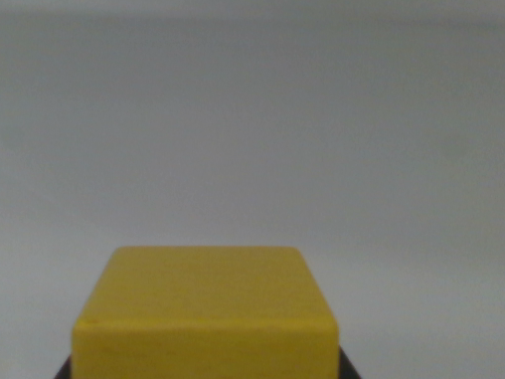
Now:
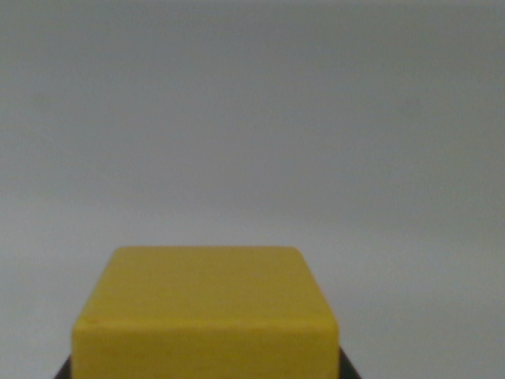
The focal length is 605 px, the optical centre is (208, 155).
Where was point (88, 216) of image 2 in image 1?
[72, 268]
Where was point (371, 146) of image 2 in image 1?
[408, 186]
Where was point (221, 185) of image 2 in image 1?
[229, 231]
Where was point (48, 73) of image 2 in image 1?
[23, 99]
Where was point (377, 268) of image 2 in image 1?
[414, 328]
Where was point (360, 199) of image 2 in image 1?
[395, 248]
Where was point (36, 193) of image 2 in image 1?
[9, 241]
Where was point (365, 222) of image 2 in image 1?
[400, 275]
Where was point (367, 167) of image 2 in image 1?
[403, 211]
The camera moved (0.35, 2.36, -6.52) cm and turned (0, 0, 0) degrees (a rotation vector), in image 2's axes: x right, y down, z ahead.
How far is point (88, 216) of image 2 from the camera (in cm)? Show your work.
In image 1: (72, 268)
Lens distortion: small
With the camera's turn undone = (72, 268) rotated by (0, 0, 0) degrees = (72, 268)
Disparity in y = 268 - 216 = 52 px
Pixels from centre = 268 - 155 = 113 px
Depth = (focal length * move down - pixels from centre * move ahead) / disparity = (605 * 2.36 - 113 * (-6.52)) / 52 = (1427.8 - (-736.76)) / 52 = 2164.56 / 52 = 41.6 cm
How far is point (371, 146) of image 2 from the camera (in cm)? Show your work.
In image 1: (408, 186)
Lens distortion: small
With the camera's turn undone = (408, 186) rotated by (0, 0, 0) degrees = (408, 186)
Disparity in y = 186 - 146 = 40 px
Pixels from centre = 186 - 155 = 31 px
Depth = (focal length * move down - pixels from centre * move ahead) / disparity = (605 * 2.36 - 31 * (-6.52)) / 40 = (1427.8 - (-202.12)) / 40 = 1629.92 / 40 = 40.7 cm
